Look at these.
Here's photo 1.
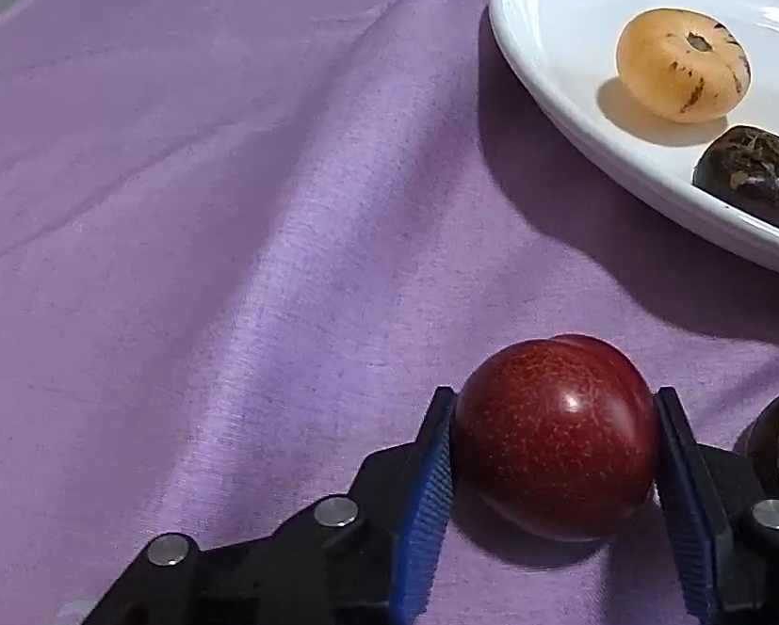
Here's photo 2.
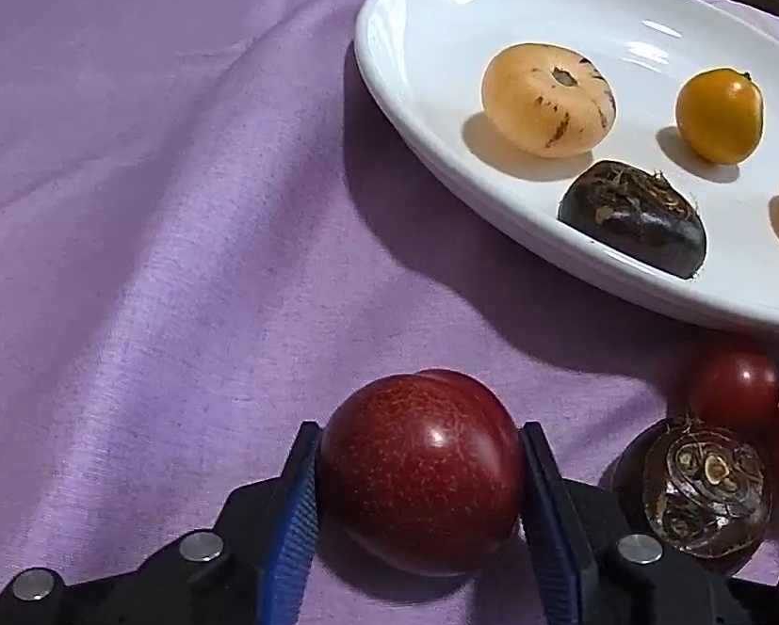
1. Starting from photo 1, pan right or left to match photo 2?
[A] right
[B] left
[A] right
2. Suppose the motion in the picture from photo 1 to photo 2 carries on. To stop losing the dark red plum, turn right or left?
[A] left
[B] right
[A] left
